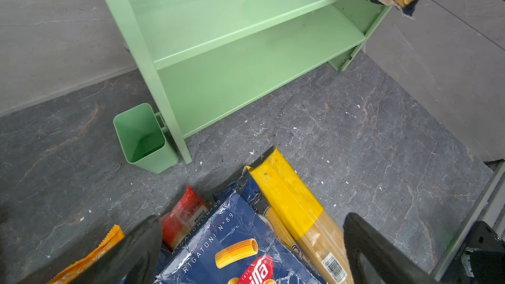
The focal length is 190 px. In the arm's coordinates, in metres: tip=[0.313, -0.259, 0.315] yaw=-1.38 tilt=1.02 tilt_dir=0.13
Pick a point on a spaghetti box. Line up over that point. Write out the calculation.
Spaghetti box: pixel (232, 259)
Where the gripper would land: (235, 238)
Offset right in the image ≈ -0.005 m
Offset up in the image ≈ -0.024 m
Image right, in the arm's axes = (cos(yaw), sin(yaw)) = (cos(-1.38), sin(-1.38)) = (0.190, -0.982)
Image up, in the arm's axes = (-sin(yaw), cos(yaw)) = (0.982, 0.190)
Move = offset right × image right + offset up × image up = -0.005 × (0.190, -0.982) + (-0.024) × (0.982, 0.190) = (-0.025, 0.000) m
Target = tip + move = (0.313, -0.259) + (-0.025, 0.000) = (0.288, -0.259) m
Length of the move = √((-0.025)² + 0.000²) = 0.025 m
Already lined up (within 0.02 m)? 0.025 ≥ 0.02, so no
